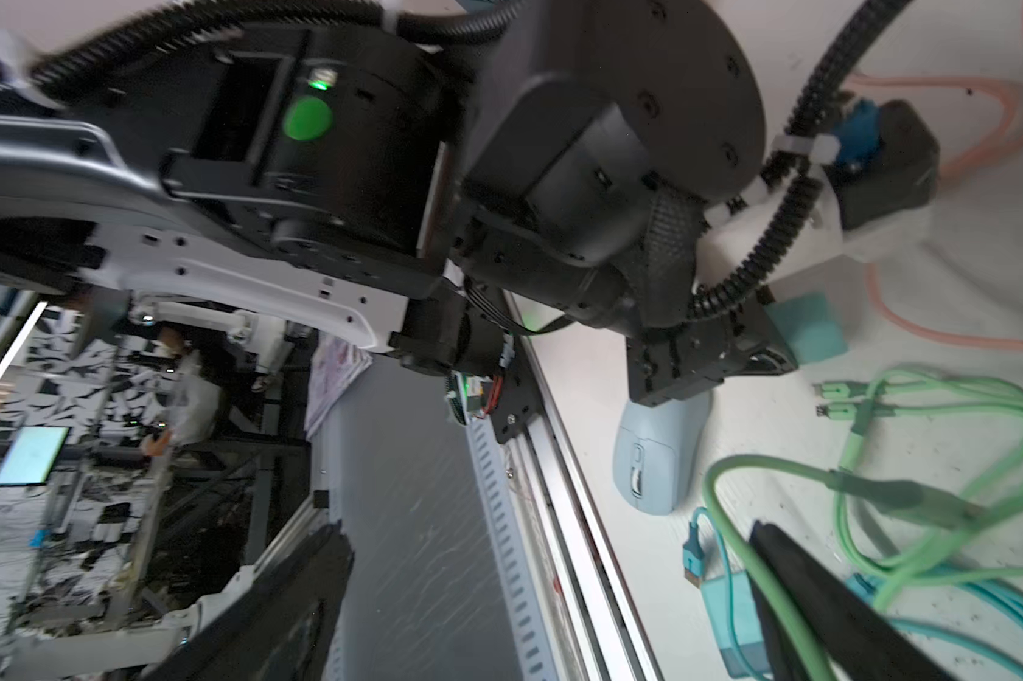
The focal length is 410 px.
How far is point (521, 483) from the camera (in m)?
0.413
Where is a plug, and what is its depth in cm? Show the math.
Location: (691, 550)
Edges: (693, 522), (693, 585)
Size in pixels = 585 − 522 = 63 px
True size ≈ 4.2 cm
Depth = focal length × true size ÷ size in pixels = 410 × 4.2 ÷ 63 = 27.3 cm
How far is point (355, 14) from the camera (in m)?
0.149
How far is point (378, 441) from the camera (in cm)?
65.1
